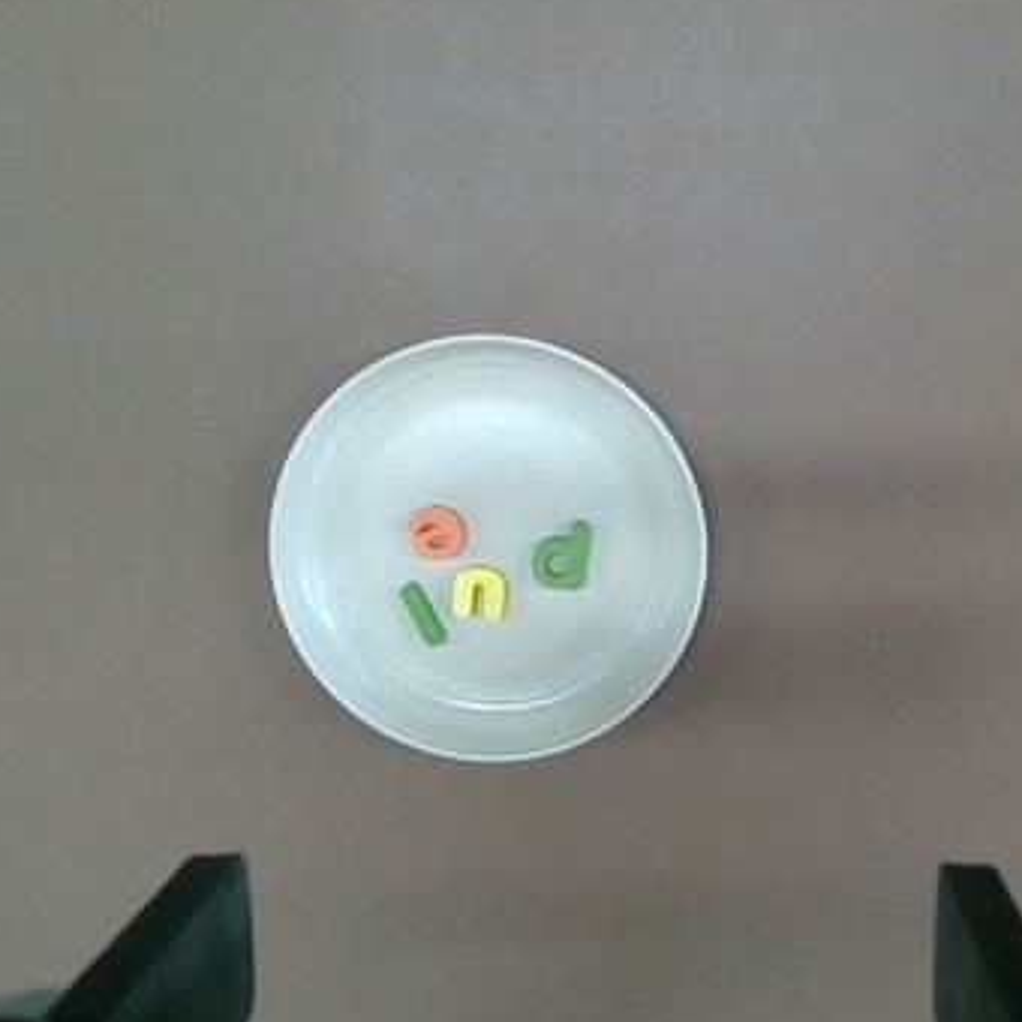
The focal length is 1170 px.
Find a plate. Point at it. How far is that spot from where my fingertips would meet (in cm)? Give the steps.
Where the fingertips would meet: pixel (604, 888), depth ≈ 16.4 cm
Plate: pixel (488, 521), depth ≈ 54.4 cm
Ahead = object depth - fingertip depth = 54.4 - 16.4 = 38.0 cm
Right of the fingertips ≈ -7.9 cm
Down from the fingertips ≈ -3.3 cm
Total distance = √(ahead² + right² + down²) = √(38.0² + (-7.9)² + (-3.3)²) = 39.0 cm
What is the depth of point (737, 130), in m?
0.52
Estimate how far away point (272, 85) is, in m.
0.52
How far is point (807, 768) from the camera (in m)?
0.57
